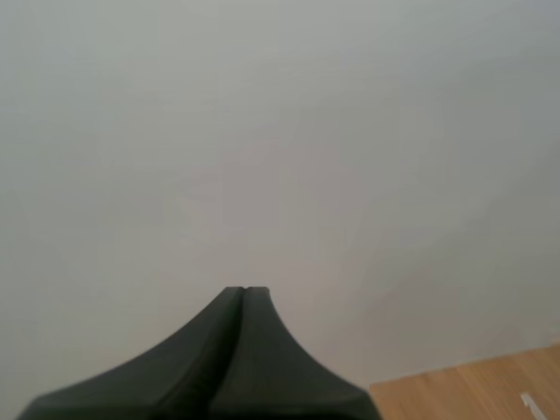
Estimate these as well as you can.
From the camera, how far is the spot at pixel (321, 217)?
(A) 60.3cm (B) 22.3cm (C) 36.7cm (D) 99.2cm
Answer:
(C) 36.7cm
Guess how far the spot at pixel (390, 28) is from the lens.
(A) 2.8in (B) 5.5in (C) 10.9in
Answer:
(C) 10.9in
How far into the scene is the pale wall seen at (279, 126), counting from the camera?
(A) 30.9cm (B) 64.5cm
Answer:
(A) 30.9cm
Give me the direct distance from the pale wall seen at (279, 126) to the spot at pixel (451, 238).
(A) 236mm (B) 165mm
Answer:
(A) 236mm
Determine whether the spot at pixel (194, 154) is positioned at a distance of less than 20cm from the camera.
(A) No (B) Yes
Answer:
(A) No
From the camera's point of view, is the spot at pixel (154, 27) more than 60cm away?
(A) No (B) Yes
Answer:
(A) No
